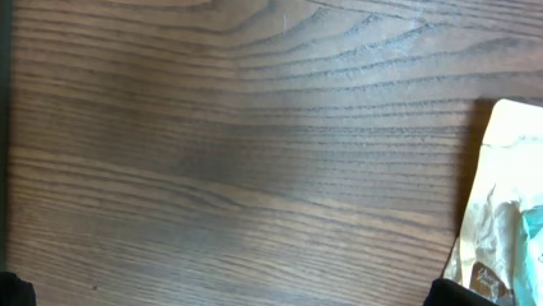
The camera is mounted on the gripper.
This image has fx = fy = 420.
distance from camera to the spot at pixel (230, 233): 0.29 m
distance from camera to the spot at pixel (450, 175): 0.28 m
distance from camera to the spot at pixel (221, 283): 0.30 m
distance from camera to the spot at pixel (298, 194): 0.28 m
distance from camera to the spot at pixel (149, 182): 0.28 m
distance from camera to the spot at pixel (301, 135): 0.28 m
